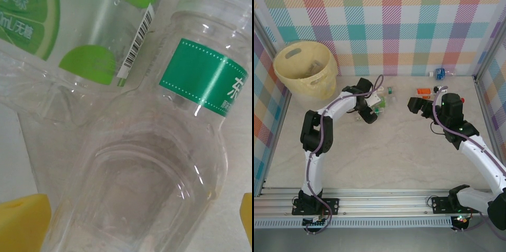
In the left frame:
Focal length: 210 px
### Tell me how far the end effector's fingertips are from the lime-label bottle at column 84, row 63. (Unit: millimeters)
65 mm

